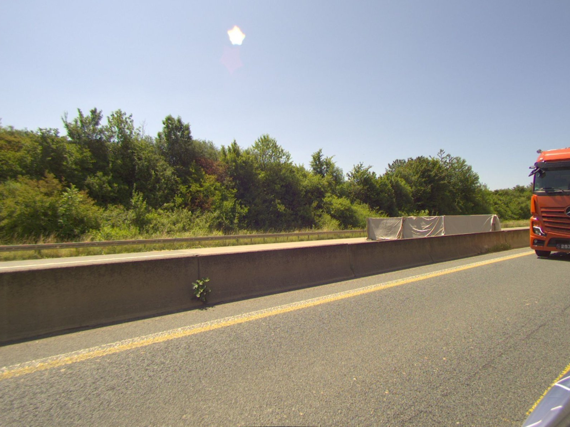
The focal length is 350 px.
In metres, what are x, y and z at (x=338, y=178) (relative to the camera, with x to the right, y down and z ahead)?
(7.13, -4.44, 46.81)

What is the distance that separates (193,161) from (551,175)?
2842 cm

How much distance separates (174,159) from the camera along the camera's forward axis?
3710 cm

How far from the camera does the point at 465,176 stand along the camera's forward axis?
229 feet

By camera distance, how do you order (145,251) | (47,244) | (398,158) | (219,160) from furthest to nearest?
(398,158) > (219,160) > (145,251) > (47,244)

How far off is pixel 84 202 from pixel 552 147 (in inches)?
1097

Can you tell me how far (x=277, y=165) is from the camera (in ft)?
136

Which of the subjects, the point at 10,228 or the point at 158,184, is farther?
the point at 158,184

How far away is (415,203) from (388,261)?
54.6 meters

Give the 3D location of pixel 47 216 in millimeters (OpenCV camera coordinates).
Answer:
(-15389, 188, 22786)

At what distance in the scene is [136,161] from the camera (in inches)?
1282

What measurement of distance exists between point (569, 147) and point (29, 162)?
103 feet

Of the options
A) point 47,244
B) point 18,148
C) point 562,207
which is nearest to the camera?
point 562,207

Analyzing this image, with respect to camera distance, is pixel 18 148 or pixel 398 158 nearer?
pixel 18 148

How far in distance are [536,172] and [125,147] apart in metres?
32.0

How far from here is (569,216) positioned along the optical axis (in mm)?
11728

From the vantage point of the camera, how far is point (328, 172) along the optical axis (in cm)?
4662

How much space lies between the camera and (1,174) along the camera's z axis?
81.6ft

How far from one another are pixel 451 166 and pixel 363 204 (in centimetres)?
3473

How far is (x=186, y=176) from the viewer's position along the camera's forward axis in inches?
1313

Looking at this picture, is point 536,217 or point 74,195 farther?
point 74,195

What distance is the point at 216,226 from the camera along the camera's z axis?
1241 inches

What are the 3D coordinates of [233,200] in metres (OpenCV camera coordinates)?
(-4.98, -1.24, 34.04)
